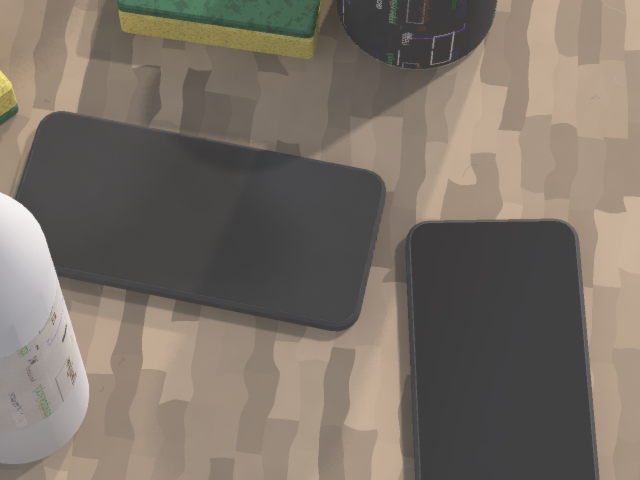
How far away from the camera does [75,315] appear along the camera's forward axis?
810 mm

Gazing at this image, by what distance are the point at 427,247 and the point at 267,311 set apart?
0.247 feet

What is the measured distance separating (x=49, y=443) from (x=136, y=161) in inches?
5.35

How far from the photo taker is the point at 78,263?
2.663 ft

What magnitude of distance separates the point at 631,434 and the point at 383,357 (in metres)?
0.109

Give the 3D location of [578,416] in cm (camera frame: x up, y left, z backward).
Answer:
(-7.4, -10.8, -78.4)

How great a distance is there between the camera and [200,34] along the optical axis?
858 mm

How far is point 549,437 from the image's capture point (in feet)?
2.558

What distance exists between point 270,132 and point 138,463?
0.541 feet

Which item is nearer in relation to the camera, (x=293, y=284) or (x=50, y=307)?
(x=50, y=307)

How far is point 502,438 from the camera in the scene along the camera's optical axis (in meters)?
0.779

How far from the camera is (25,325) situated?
2.196 ft

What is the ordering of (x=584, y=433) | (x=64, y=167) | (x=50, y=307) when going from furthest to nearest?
1. (x=64, y=167)
2. (x=584, y=433)
3. (x=50, y=307)

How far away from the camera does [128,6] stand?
0.847 m

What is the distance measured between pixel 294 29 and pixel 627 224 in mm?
172

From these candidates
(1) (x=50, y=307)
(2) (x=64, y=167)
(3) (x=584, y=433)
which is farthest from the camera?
(2) (x=64, y=167)

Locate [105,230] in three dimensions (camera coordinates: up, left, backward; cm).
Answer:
(0.4, 9.3, -81.8)

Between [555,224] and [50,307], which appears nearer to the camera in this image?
[50,307]

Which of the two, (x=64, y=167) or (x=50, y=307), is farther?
(x=64, y=167)

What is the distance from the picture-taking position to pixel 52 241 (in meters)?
0.816

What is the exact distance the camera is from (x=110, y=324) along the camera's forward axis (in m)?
0.809

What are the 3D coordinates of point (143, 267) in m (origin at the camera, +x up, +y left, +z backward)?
(-0.012, 0.076, -0.811)

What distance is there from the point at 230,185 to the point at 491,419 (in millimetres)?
155
